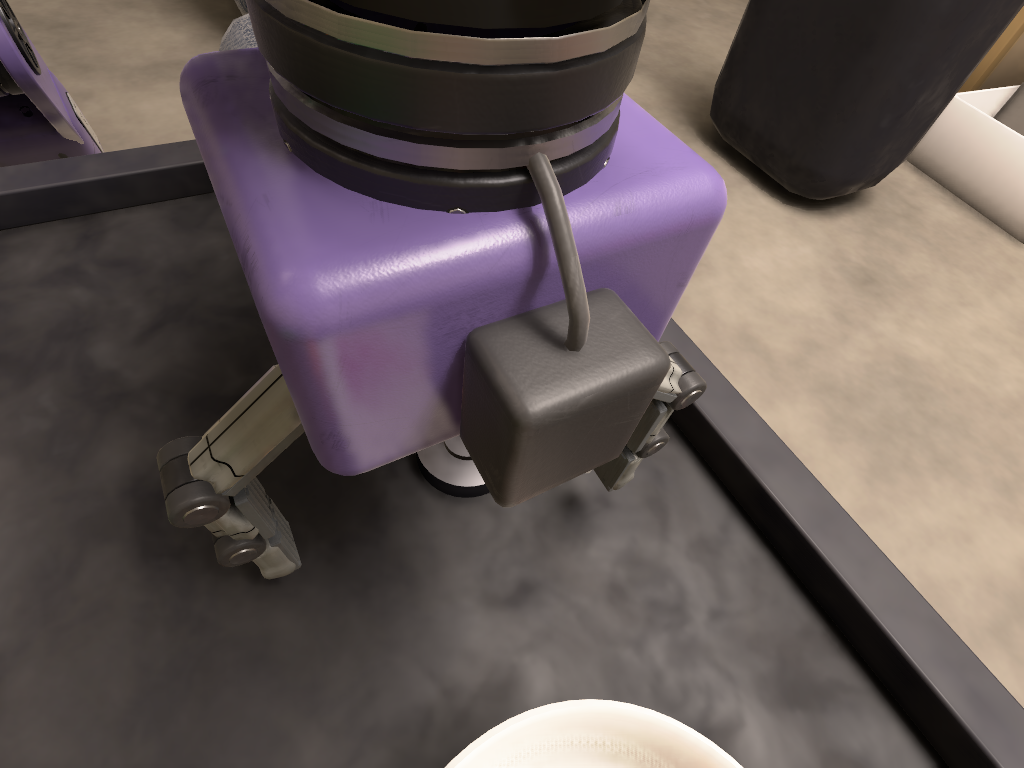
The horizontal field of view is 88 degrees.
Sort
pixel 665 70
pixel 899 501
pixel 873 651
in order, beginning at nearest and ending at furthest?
pixel 873 651, pixel 899 501, pixel 665 70

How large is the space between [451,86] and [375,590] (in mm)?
216

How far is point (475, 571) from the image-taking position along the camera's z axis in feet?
0.796

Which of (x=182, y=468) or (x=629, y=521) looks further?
(x=629, y=521)

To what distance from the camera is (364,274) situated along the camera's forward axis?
75 mm

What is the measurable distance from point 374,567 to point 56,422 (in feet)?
0.584

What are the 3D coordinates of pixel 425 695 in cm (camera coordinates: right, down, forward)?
(-3.5, 12.5, 21.2)

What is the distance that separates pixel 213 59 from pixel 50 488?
237 mm

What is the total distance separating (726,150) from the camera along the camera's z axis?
49.79 inches

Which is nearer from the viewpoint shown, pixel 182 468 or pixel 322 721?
pixel 182 468

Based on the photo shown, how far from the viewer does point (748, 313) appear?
3.058 feet

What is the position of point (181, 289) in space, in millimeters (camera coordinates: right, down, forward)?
(-202, -58, 323)

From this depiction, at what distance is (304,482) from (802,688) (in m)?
0.244

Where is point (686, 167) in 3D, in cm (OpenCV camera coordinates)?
(3.3, -4.1, 9.9)

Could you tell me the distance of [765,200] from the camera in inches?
45.44

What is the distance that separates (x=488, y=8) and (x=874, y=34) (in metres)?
1.159

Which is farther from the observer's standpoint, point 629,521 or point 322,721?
point 629,521

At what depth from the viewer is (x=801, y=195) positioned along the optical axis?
3.743 feet

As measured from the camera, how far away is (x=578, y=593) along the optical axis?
0.242 meters

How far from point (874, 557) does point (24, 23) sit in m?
1.901

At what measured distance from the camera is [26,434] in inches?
10.13

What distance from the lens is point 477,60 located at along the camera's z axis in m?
0.066

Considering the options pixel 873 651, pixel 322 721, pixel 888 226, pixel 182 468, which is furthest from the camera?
pixel 888 226
